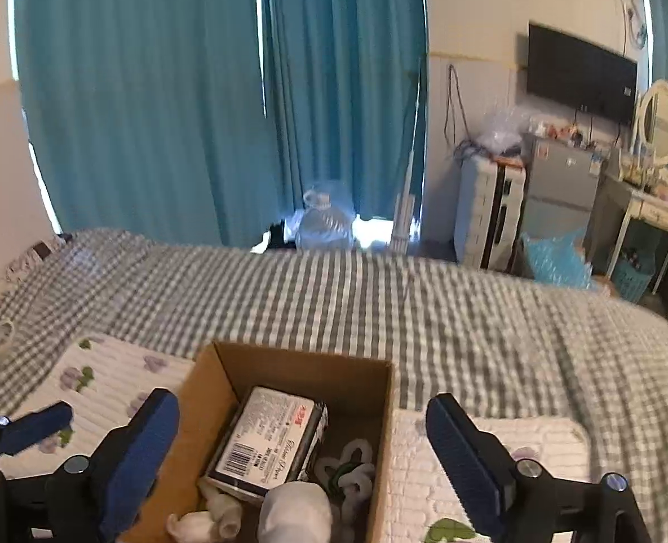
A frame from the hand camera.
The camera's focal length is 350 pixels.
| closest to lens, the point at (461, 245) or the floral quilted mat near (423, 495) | The floral quilted mat near (423, 495). |
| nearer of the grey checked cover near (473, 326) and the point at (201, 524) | The point at (201, 524). |
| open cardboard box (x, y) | (214, 376) |
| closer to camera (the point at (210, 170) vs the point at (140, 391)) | The point at (140, 391). |
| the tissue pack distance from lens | 28.4 centimeters. |
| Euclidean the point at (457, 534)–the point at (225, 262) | 55.2 centimeters. |
